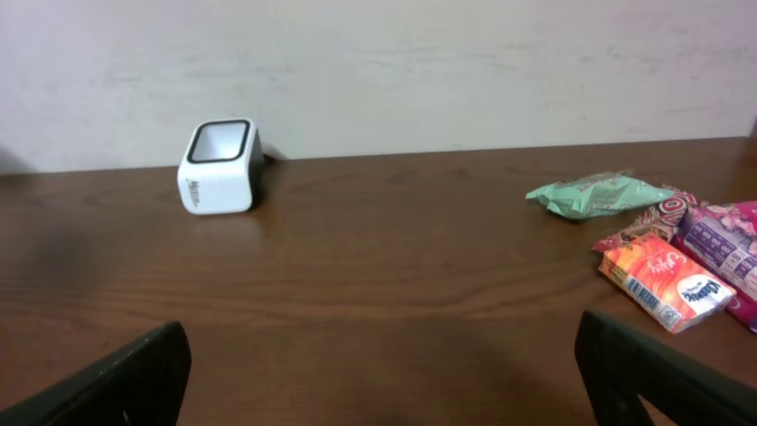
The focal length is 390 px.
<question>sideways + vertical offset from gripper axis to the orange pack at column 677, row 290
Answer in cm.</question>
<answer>Right: 23.0 centimetres, down: 10.4 centimetres.</answer>
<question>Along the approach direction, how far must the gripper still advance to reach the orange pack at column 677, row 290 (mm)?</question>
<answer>169 millimetres.</answer>
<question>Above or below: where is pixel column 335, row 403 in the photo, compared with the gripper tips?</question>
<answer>Below.</answer>
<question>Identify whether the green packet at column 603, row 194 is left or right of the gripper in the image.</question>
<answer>Right.</answer>
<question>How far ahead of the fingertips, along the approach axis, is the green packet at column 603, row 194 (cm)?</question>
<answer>30.5 centimetres.</answer>
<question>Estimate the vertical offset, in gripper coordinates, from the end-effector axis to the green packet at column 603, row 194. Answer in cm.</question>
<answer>Down: 8.0 centimetres.</answer>
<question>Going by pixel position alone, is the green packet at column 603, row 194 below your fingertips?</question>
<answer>No.</answer>
